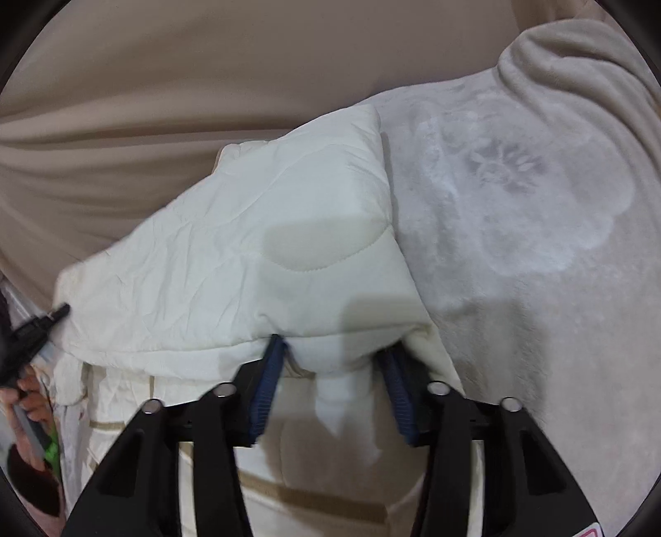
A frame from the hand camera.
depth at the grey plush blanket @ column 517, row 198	0.135 m
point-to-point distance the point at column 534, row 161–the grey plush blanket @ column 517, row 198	0.049 m
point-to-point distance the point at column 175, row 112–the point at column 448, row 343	0.351 m
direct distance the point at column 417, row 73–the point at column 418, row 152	0.137 m
